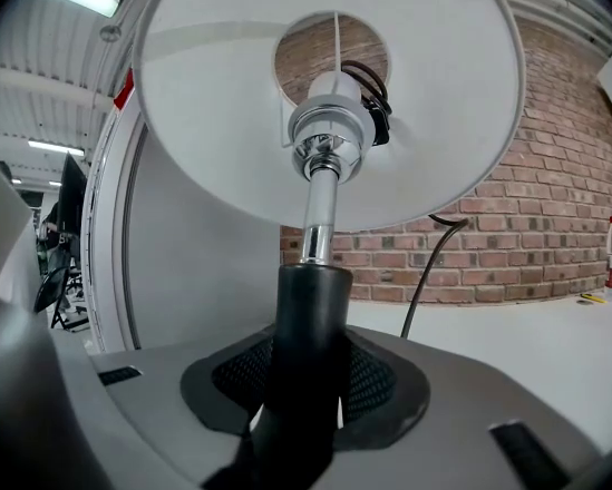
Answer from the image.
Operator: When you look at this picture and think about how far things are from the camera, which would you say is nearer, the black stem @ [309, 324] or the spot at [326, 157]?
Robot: The black stem @ [309, 324] is nearer the lens.
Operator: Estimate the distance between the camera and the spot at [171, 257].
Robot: It's 0.286 m away.
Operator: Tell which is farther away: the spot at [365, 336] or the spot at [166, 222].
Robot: The spot at [166, 222] is further.
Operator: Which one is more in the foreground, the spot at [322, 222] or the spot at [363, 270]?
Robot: The spot at [322, 222], by the look of it.
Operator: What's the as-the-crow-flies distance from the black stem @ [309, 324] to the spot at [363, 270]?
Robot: Roughly 0.530 m.
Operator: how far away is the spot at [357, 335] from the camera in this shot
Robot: 0.080 m or so.
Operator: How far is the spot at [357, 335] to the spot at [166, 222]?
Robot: Close to 0.370 m.
